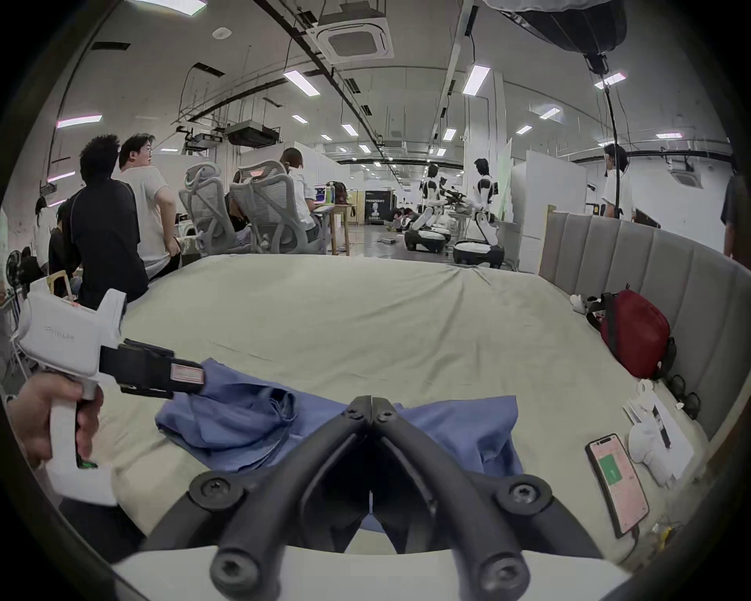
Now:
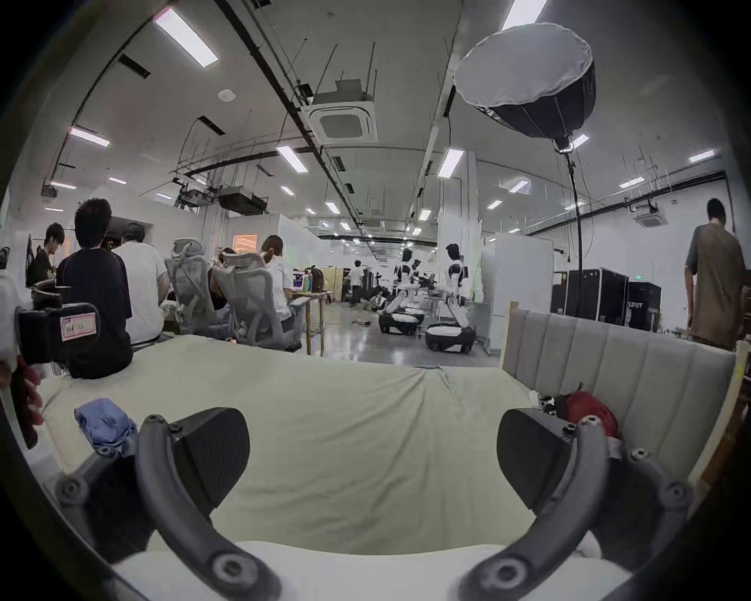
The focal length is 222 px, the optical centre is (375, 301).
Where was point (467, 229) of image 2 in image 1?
[495, 151]
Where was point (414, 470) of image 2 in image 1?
[464, 349]
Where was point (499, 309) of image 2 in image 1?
[529, 231]
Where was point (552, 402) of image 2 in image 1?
[598, 300]
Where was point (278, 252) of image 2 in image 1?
[298, 165]
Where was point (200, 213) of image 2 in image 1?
[210, 155]
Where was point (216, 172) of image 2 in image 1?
[221, 111]
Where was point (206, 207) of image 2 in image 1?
[215, 148]
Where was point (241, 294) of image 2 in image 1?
[261, 205]
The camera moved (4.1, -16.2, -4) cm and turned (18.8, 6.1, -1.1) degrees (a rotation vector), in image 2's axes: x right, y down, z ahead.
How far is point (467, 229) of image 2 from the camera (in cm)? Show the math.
In image 1: (495, 151)
Lens distortion: too large to triangulate
Depth by eye ≈ 542.1 cm
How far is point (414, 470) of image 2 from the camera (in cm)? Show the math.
In image 1: (464, 349)
Lens distortion: too large to triangulate
Depth by eye ≈ 40.9 cm
